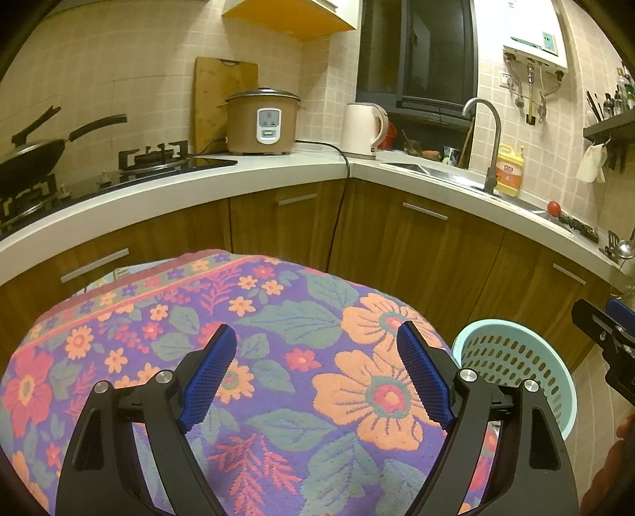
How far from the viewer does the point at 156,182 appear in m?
0.361

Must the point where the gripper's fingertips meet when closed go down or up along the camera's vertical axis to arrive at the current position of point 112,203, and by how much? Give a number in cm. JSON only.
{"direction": "up", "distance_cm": 12.8}

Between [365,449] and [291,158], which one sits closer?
[365,449]

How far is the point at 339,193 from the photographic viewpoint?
0.751 meters

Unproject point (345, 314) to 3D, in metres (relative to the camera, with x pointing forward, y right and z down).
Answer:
(0.267, 0.031, 0.057)

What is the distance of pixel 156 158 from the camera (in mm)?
506

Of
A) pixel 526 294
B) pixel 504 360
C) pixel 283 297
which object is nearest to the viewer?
pixel 283 297

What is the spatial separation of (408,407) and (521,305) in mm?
640

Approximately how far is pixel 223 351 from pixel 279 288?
0.208m

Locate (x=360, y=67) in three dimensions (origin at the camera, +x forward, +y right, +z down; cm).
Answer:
(115.4, 27.1, -123.4)

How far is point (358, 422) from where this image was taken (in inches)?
6.28

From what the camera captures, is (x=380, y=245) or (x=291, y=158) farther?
(x=380, y=245)

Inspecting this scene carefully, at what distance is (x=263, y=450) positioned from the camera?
13.4 centimetres

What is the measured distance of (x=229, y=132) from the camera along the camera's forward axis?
73.7cm

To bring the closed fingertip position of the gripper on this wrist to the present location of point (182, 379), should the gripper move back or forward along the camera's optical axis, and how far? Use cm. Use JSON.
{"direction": "back", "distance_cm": 6.4}

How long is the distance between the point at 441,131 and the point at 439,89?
0.254 metres

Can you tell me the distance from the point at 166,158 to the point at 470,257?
0.912 meters

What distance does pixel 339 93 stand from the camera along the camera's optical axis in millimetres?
1085

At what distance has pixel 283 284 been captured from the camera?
308 mm

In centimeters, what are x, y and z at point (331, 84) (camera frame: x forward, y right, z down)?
(101.7, 6.9, -92.4)

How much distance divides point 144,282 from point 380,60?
1620 mm

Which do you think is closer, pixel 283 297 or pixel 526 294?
pixel 283 297

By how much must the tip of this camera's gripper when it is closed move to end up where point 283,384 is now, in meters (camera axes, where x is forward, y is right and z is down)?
(0.057, -0.029, 0.068)

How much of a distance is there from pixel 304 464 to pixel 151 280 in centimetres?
30.3

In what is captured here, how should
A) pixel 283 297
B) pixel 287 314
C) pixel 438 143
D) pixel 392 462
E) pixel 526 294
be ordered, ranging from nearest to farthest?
pixel 392 462
pixel 287 314
pixel 283 297
pixel 526 294
pixel 438 143

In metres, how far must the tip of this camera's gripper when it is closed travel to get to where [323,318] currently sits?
0.132

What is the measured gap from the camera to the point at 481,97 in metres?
0.760
